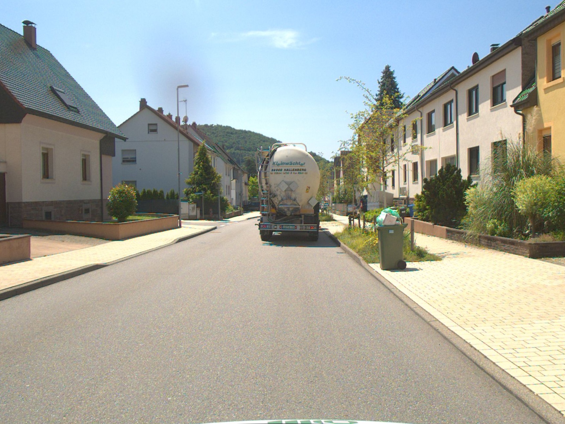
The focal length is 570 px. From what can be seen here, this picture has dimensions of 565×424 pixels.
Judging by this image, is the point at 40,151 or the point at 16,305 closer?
the point at 16,305

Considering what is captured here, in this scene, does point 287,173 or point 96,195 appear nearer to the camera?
point 287,173

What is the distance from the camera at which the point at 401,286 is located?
10.7 meters

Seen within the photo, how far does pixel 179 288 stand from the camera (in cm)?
1051

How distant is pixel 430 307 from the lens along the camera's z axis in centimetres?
860

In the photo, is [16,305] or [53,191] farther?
[53,191]

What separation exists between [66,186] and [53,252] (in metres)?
10.1

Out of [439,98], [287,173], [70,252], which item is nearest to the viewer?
[70,252]

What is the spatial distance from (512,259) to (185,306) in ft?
28.1

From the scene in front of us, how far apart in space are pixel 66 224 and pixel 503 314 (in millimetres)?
18650

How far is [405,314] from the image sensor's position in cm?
836

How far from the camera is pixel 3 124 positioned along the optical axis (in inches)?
880

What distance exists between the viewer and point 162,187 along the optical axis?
56903 mm

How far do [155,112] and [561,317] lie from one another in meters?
52.8

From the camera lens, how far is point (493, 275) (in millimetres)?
11416

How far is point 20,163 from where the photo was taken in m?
22.3

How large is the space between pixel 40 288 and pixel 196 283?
2.86 m

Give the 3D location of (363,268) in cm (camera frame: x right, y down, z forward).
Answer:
(200, 133, 1410)

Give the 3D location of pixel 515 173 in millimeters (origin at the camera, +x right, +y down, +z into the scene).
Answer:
(7288, -1156, 17824)

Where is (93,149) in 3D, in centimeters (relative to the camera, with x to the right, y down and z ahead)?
(-989, -310, 2977)

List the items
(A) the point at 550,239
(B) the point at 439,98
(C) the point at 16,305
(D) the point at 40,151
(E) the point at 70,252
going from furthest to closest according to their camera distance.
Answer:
(B) the point at 439,98
(D) the point at 40,151
(E) the point at 70,252
(A) the point at 550,239
(C) the point at 16,305

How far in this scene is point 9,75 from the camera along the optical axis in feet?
77.6

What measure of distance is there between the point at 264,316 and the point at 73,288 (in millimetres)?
4383
